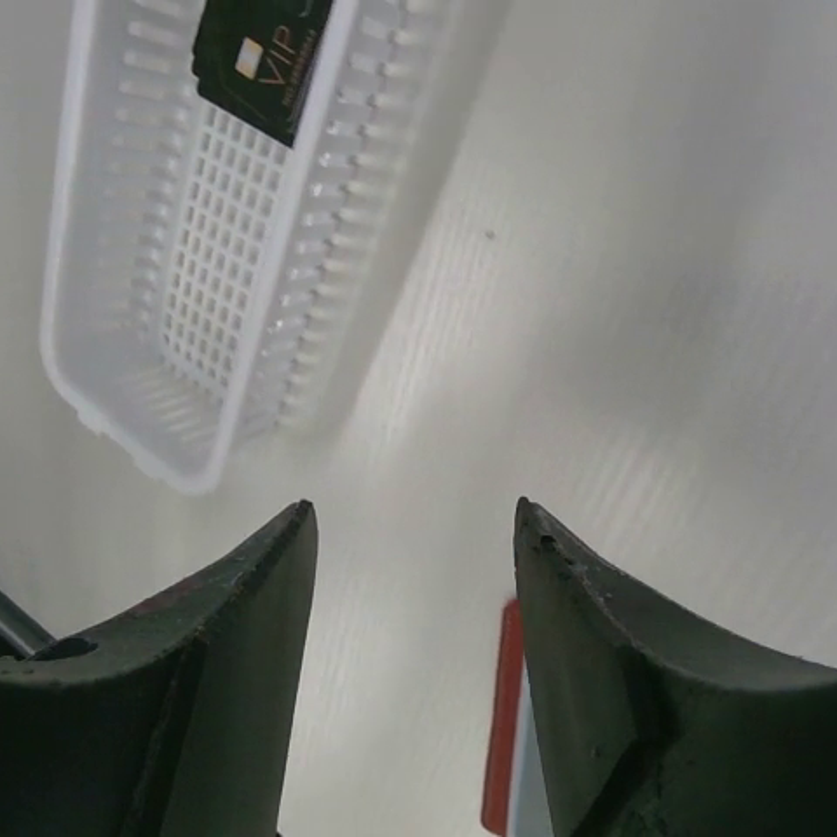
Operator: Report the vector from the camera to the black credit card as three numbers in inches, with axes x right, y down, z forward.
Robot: -2.3, -5.0, 8.9
